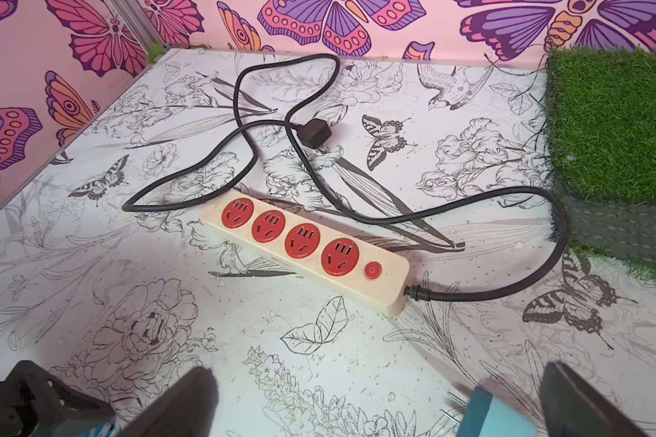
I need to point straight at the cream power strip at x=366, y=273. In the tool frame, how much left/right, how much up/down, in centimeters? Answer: 1 cm left / 11 cm down
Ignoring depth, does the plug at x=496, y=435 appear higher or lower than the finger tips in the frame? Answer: Lower
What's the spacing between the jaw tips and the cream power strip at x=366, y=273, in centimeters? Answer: Approximately 21 cm
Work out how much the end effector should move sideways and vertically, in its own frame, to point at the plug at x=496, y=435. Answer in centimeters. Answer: 8 cm right / 15 cm down
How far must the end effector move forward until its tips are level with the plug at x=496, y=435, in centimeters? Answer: Approximately 7 cm
